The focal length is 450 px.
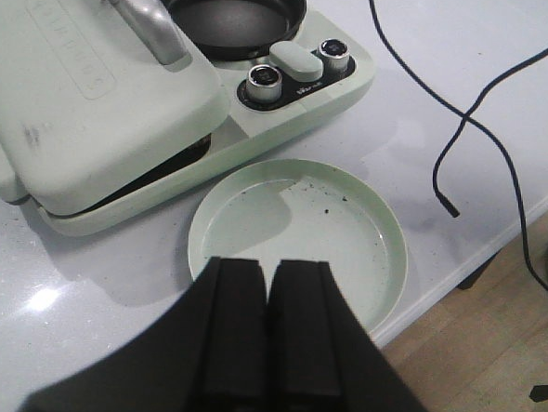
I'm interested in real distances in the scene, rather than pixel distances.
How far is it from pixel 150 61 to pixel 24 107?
100mm

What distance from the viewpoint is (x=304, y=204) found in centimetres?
42.8

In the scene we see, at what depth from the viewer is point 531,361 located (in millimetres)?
1139

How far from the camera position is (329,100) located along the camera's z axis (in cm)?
43.3

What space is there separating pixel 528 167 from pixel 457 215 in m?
0.11

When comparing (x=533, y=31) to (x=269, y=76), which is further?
(x=533, y=31)

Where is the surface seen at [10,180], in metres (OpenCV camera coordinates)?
(-0.189, -0.018, 0.327)

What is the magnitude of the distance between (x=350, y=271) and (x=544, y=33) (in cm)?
47.7

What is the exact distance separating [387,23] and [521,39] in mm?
178

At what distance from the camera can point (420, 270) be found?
1.321ft

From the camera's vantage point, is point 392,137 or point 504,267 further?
point 504,267

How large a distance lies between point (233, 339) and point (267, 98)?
13.97 inches

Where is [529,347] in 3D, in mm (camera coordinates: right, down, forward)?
(635, 349, 1159)

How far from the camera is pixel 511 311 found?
121.1 centimetres

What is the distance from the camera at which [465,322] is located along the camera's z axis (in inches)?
46.71

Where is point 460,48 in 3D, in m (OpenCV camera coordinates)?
(0.240, -0.202, 0.586)

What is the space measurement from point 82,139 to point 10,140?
0.180 ft

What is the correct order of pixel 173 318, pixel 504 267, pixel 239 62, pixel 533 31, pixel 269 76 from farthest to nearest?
pixel 504 267 → pixel 533 31 → pixel 239 62 → pixel 269 76 → pixel 173 318

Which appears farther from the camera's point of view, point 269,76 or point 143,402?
point 269,76

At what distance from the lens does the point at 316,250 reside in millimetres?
401

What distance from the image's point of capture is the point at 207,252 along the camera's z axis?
391 mm

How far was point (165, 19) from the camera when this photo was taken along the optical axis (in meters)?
0.33

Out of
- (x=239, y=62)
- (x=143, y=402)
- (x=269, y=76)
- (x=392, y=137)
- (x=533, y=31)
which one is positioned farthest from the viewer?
(x=533, y=31)
